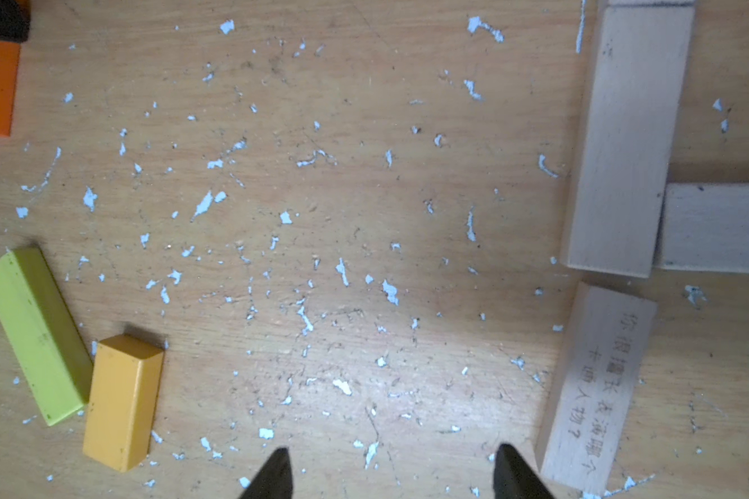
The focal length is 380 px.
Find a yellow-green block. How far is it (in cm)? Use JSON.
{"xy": [19, 284], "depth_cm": 20.4}
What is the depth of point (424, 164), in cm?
16.7
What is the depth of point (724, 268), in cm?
13.2
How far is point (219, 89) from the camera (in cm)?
18.6
